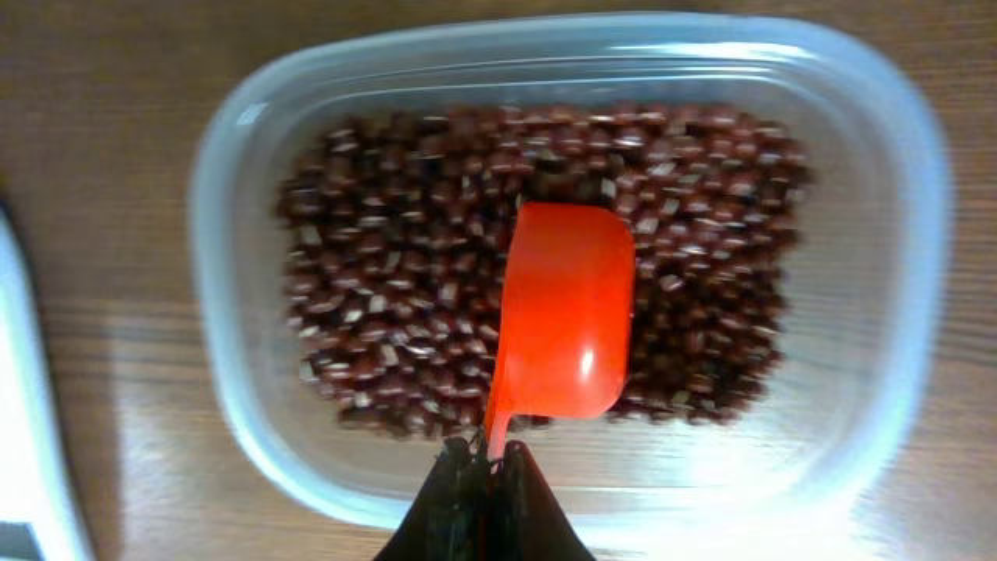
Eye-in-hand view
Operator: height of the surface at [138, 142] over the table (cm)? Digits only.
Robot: 0.0
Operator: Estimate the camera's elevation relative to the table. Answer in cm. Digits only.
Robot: 18.3
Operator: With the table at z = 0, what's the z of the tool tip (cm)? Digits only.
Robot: 9.8
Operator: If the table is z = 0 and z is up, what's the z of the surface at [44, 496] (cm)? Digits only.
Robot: 1.8
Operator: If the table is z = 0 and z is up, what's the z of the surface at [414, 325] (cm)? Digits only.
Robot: 5.2
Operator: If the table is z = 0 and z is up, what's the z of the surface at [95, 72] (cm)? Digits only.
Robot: 0.0
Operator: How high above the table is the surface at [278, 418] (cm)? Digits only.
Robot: 7.1
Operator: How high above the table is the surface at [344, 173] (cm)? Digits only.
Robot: 5.5
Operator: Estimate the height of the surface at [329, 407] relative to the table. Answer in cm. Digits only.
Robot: 5.7
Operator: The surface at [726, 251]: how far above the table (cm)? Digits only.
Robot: 4.0
